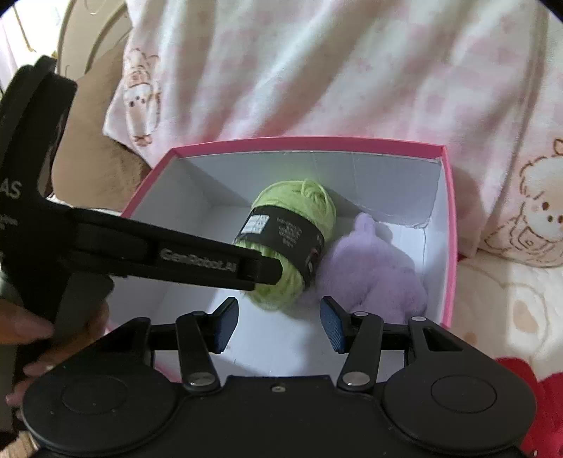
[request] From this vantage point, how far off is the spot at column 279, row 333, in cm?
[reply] The depth is 21.6 centimeters.
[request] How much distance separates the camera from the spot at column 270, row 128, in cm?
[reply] 23.6 centimeters or so.
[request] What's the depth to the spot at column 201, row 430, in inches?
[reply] 1.6 inches, roughly.
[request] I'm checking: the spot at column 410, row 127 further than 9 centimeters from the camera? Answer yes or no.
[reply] yes
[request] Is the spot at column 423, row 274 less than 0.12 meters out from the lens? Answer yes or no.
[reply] no
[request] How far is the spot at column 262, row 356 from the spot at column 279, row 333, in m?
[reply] That's roughly 0.025 meters.
